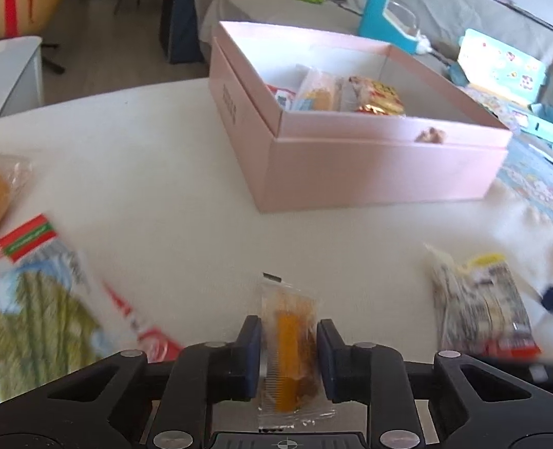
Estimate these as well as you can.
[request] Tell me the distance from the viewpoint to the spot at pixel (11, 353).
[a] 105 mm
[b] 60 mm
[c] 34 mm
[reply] [a] 105 mm
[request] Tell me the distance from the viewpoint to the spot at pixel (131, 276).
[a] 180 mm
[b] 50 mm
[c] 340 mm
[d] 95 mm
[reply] [a] 180 mm
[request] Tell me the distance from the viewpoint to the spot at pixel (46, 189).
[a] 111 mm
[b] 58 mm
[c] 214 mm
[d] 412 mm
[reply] [c] 214 mm
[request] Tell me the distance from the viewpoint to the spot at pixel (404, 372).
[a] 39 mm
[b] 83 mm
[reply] [b] 83 mm
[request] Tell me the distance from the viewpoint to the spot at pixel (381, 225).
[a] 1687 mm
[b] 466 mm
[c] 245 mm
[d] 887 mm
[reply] [c] 245 mm
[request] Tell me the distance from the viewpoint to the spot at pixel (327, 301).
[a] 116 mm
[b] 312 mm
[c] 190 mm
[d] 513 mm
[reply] [c] 190 mm
